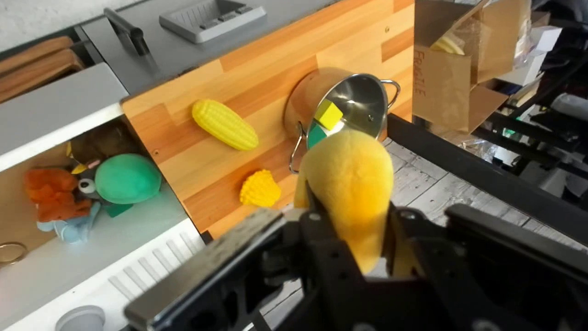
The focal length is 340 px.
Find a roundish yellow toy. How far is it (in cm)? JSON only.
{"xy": [349, 174], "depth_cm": 14.7}
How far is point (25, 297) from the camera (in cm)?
37.4
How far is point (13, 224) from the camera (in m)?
0.402
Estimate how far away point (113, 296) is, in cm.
40.1
